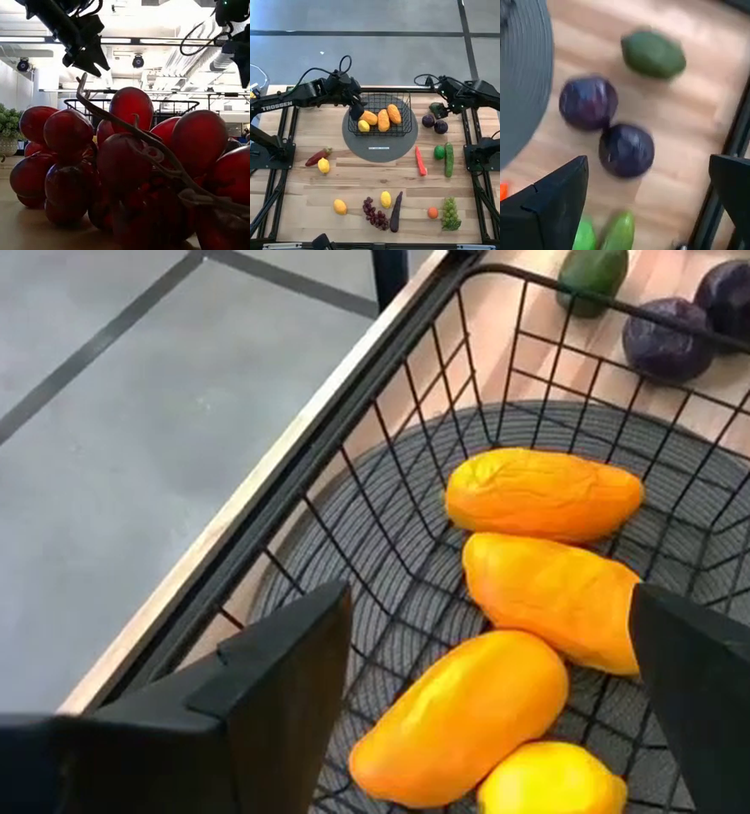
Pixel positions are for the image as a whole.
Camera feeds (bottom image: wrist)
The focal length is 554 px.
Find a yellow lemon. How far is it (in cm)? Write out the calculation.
Position in the image: (550, 781)
Edge pixels: (485, 778), (620, 778)
Size in the image = 620 - 485 = 135 px
Actual size ≈ 6.1 cm
Distance = focal length · actual size / size in the image = 554 · 6.1 / 135 = 25.0 cm
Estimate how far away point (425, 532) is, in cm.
35.2
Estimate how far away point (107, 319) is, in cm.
162.9
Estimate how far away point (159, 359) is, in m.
1.547
